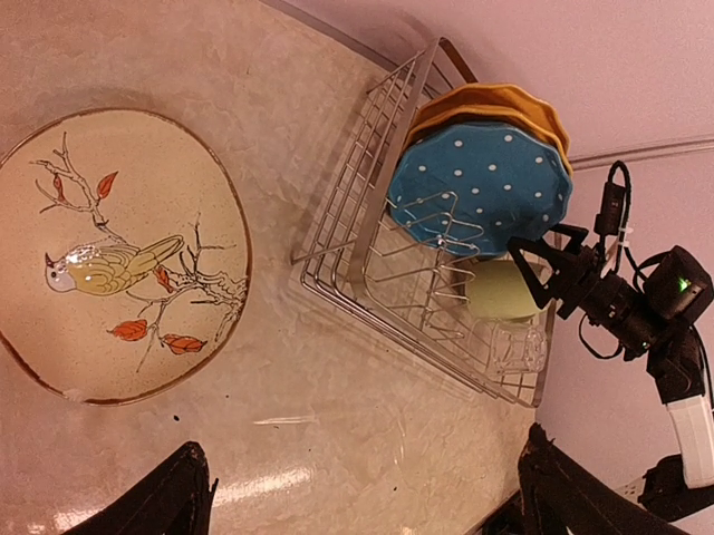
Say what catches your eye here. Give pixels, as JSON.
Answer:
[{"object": "orange plates", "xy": [502, 103]}]

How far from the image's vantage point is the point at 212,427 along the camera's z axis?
11.09 inches

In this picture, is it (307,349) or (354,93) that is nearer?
(307,349)

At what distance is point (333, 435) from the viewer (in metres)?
0.370

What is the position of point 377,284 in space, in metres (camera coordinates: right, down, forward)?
(0.021, 0.018, 0.428)

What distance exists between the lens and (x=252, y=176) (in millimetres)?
325

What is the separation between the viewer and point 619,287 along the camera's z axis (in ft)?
1.178

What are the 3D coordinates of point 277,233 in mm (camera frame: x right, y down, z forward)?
(-71, -31, 341)

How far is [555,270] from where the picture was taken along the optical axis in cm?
39.3

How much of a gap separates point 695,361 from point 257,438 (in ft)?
1.484

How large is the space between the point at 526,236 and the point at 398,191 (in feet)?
0.530

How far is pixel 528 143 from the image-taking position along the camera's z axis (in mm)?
329

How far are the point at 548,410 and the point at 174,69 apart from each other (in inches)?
37.96

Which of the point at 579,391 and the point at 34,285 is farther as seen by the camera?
the point at 579,391

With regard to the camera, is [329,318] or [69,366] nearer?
[69,366]

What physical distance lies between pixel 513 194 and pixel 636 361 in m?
0.603

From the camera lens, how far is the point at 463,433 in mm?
548

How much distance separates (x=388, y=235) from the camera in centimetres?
44.8
